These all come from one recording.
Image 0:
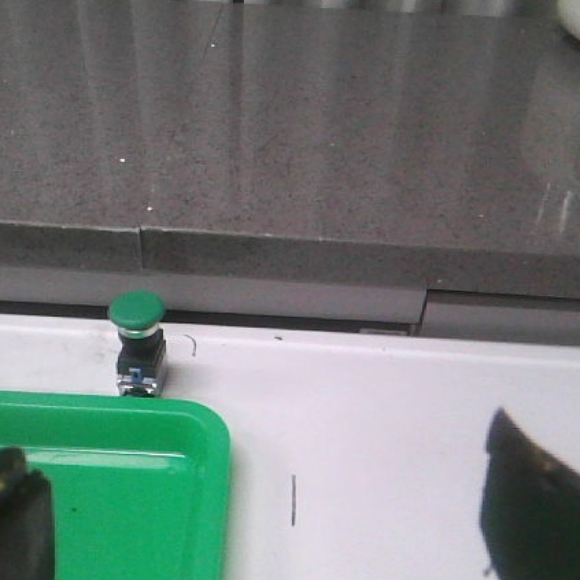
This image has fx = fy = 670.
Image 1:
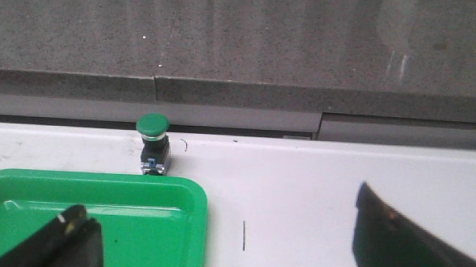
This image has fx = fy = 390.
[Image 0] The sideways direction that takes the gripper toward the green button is left.
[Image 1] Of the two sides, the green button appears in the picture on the left.
